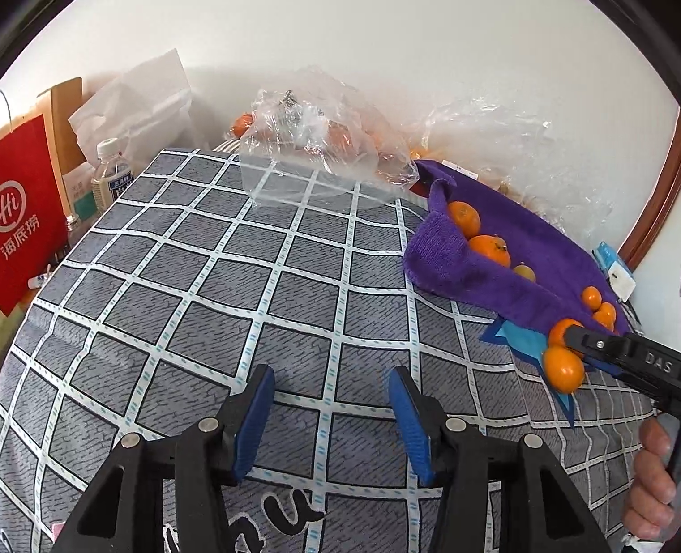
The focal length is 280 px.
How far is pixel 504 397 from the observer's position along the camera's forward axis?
13.5 cm

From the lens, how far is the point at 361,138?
27.5 cm

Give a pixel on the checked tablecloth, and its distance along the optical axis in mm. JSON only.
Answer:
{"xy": [229, 277], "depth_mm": 152}

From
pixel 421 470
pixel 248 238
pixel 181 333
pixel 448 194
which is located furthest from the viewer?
pixel 448 194

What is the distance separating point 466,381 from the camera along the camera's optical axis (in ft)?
0.454

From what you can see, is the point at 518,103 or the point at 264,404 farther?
the point at 518,103

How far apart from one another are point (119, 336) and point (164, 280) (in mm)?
45

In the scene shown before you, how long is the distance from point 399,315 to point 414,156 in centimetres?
29.3

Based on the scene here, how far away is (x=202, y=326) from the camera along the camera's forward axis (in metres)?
0.123

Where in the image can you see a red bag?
(18, 224)

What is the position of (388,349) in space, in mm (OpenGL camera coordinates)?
(26, -39, -142)

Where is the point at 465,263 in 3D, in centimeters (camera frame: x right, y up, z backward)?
(8.3, 1.0, -17.0)

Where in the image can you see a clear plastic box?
[301, 183]

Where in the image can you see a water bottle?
(110, 169)

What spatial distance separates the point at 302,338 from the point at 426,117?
0.381 meters

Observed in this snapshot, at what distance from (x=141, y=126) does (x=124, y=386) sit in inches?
14.50

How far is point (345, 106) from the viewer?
11.46 inches

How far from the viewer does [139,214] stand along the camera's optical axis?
0.171 meters

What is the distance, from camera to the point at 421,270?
177mm

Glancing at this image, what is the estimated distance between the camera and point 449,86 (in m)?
0.351

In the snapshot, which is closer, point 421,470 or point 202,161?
point 421,470
